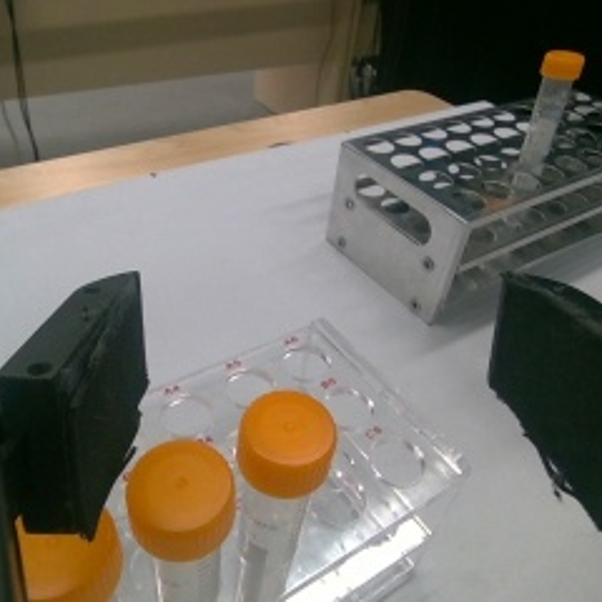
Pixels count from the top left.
Question: To narrow the gap between the orange cap @ 287,432 and the centrifuge tube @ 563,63 by nudging only the centrifuge tube, which side of the centrifuge tube do you touch, right or left, in the camera's view?
Answer: right

Question: Under the convention that brightness falls off with distance from the lens in a depth image, which object shows up more brightly, the centrifuge tube or the orange cap @ 287,432?
Answer: the orange cap

Question: Would the camera flash's light be weaker by the time it reached the centrifuge tube than at the orange cap @ 287,432?
Answer: yes

Question: In a y-up frame laid over the photo, is the y component of the offset vector from the centrifuge tube toward the orange cap @ 287,432 negative or positive?
Answer: negative

Question: Which half of the photo could be discarded by mistake without losing the centrifuge tube, right or left?
Answer: left

